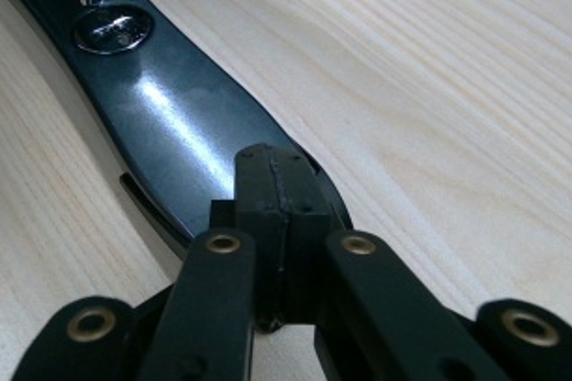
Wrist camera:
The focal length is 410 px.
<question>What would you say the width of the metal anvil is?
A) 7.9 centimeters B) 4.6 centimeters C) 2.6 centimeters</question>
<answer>C</answer>
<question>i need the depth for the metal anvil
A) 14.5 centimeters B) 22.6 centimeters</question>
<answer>A</answer>
